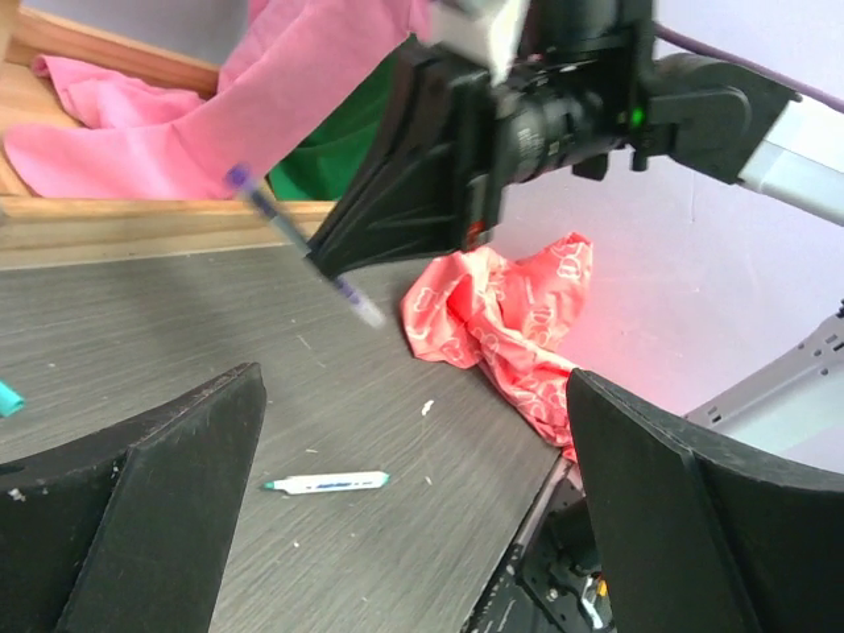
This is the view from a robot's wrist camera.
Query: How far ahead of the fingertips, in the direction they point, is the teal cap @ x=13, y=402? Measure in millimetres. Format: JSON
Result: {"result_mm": 55}
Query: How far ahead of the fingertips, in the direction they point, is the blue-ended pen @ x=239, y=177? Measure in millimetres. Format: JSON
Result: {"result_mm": 113}
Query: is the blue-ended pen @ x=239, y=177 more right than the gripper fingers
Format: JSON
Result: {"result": false}
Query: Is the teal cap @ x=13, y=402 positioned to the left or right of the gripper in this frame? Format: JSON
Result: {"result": "left"}
